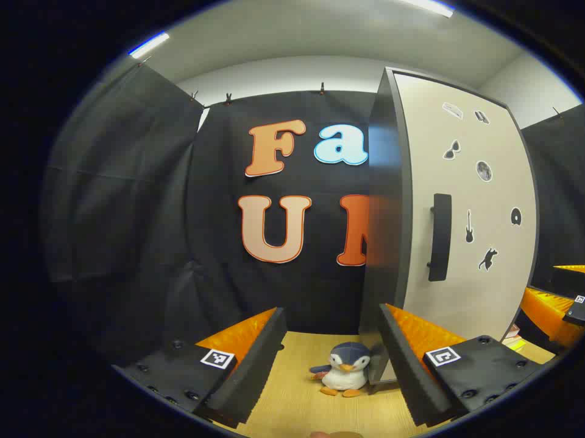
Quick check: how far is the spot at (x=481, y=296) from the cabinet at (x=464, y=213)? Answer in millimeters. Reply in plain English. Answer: About 204 mm, straight-line.
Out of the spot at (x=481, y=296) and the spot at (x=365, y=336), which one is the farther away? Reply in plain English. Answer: Looks like the spot at (x=365, y=336).
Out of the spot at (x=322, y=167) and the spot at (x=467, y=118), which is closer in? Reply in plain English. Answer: The spot at (x=467, y=118).
